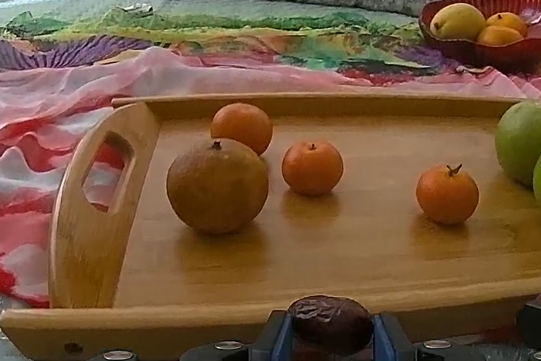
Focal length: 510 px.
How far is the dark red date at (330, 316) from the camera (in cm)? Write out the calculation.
True size ≈ 1.7 cm
Edges: (327, 351), (333, 296)
Apparent size = √((333 - 327)² + (351 - 296)²) = 55 px
Distance = focal length · true size / apparent size = 510 · 1.7 / 55 = 15.8 cm
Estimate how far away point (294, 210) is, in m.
0.29
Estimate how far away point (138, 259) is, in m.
0.24
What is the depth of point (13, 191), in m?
0.27
